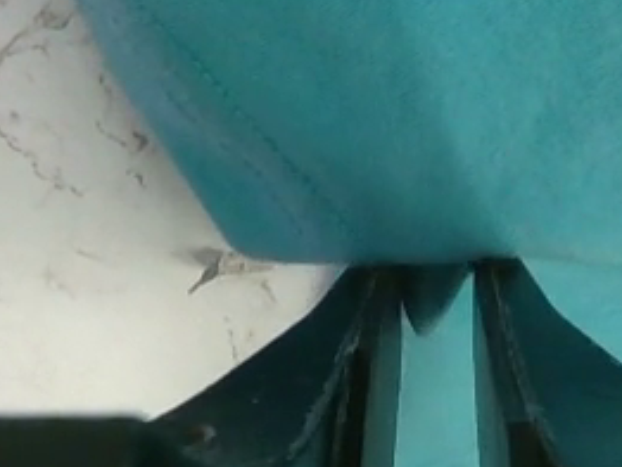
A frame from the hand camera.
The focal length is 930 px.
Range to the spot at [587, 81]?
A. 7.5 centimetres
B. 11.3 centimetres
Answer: B. 11.3 centimetres
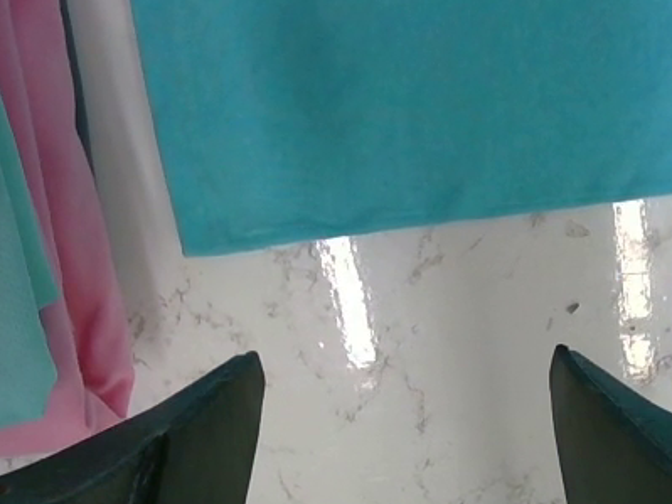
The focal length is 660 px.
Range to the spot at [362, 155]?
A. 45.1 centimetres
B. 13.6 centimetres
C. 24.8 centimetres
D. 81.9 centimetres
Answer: C. 24.8 centimetres
